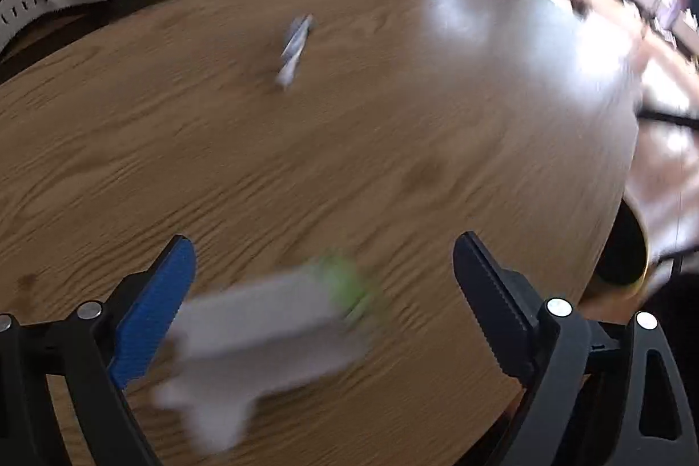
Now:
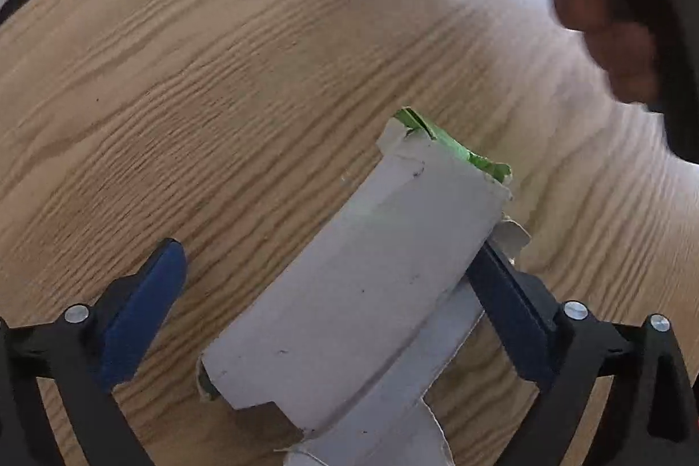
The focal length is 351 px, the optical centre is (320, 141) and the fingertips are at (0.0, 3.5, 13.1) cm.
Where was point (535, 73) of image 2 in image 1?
[386, 167]
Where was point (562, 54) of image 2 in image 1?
[416, 153]
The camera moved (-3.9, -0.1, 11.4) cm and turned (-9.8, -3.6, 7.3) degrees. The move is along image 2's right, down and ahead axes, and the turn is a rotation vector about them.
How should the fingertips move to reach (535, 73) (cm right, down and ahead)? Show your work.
Match in image 1: (386, 167)
Lens distortion: too large to triangulate
Estimated depth ≈ 15.9 cm
Right of the camera ≈ 11.4 cm
Down from the camera ≈ -3.6 cm
From the fingertips = (right, down, depth) - fingertips = (11.4, -3.6, 15.9) - (0.0, 3.5, 13.1) = (11.4, -7.1, 2.8) cm
Is that point where the fingertips would close? no
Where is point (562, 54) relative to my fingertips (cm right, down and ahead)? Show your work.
Match in image 1: (416, 153)
Lens distortion: too large to triangulate
Estimated depth ≈ 16.6 cm
Right of the camera ≈ 14.3 cm
Down from the camera ≈ -5.1 cm
From the fingertips = (right, down, depth) - fingertips = (14.3, -5.1, 16.6) - (0.0, 3.5, 13.1) = (14.3, -8.6, 3.5) cm
Is that point where the fingertips would close? no
